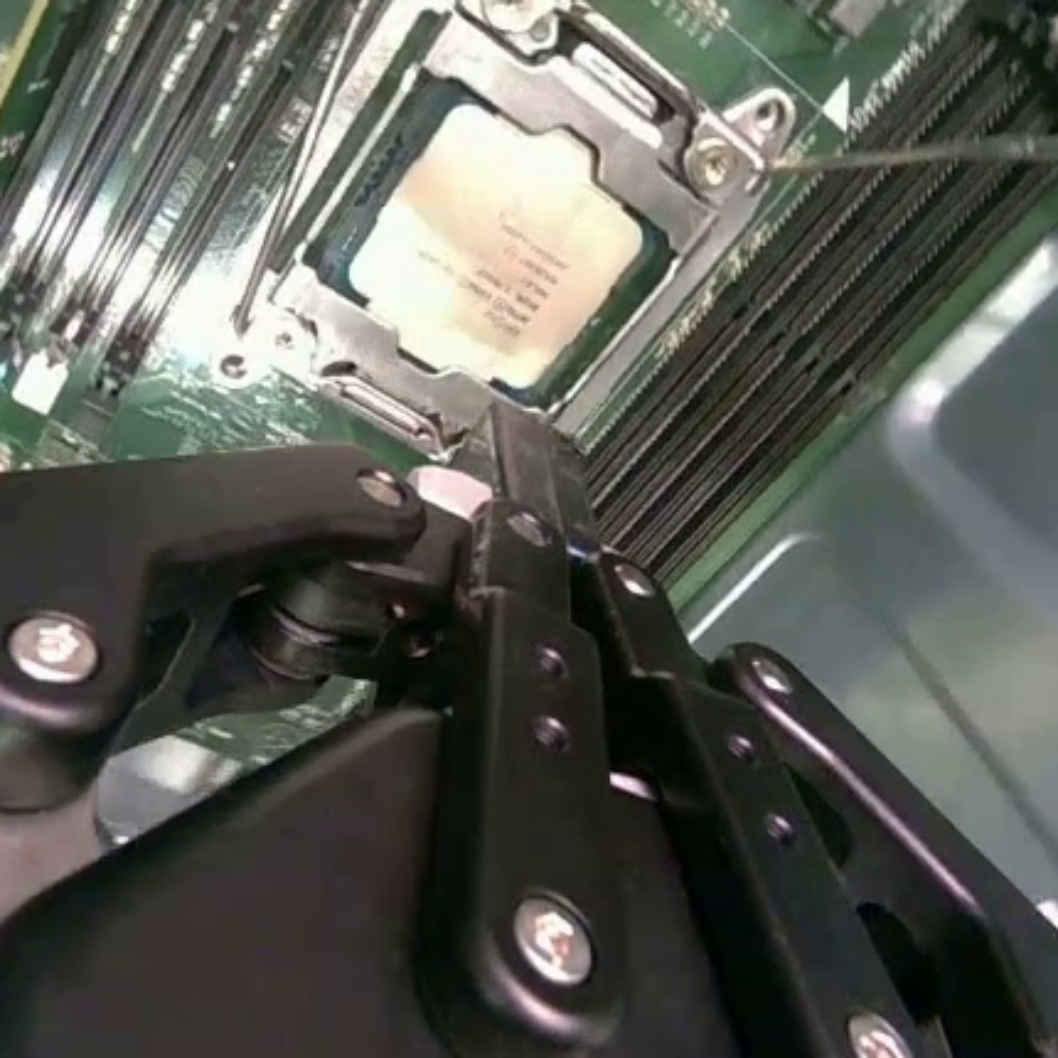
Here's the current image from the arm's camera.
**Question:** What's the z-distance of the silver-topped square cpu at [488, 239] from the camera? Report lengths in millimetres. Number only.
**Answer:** 175

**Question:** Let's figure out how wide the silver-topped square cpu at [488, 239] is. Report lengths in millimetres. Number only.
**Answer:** 44

